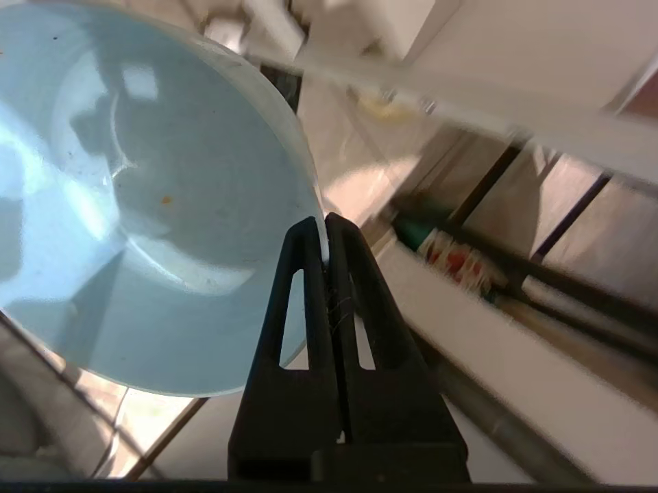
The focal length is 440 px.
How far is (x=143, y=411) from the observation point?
772 millimetres

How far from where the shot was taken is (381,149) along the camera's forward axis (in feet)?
2.78

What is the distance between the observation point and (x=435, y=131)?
36.26 inches

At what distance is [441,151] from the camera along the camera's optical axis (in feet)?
3.15

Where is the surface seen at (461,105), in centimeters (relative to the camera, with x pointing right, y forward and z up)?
(8.7, 30.3, 9.4)

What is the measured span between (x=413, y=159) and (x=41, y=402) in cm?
79.6

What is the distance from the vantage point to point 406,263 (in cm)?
84.9

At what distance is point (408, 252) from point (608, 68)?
606mm

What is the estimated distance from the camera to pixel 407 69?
35.2cm

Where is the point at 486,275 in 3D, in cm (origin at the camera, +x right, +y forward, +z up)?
(37.1, 108.7, -7.0)

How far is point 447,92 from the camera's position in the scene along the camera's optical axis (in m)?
0.32

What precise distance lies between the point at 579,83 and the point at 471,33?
3.93 inches

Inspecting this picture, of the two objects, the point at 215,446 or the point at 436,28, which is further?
the point at 215,446

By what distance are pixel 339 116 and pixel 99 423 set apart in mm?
674

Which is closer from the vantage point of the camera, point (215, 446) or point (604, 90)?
point (604, 90)

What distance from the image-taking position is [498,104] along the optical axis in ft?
0.94

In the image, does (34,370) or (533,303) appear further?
(533,303)
